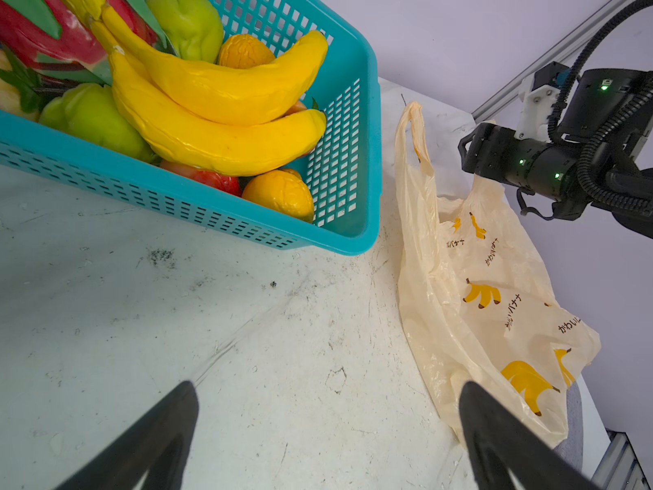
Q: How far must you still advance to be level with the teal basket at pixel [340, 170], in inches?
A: 8.4
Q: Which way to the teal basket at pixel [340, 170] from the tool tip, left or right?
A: right
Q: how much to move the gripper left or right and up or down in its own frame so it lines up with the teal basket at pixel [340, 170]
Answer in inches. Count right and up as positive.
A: (0.5, 0.9)
